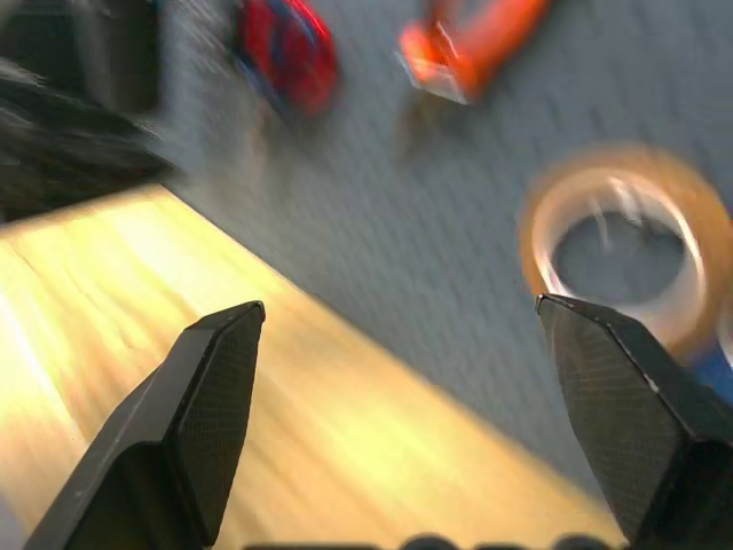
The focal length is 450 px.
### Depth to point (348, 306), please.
About 44.5 centimeters from the camera.

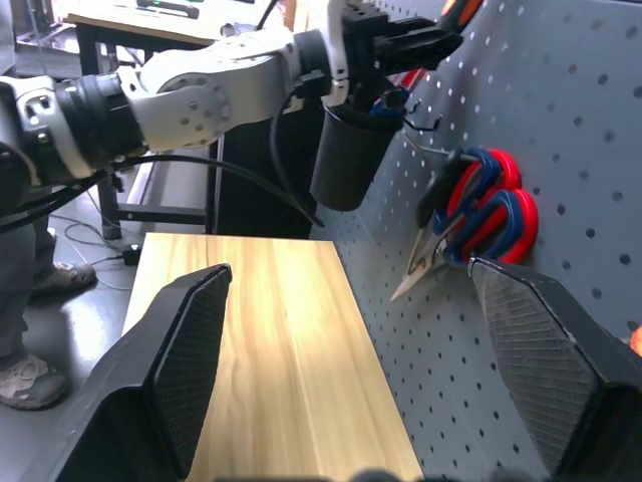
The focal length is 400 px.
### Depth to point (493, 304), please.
About 9.6 centimeters from the camera.

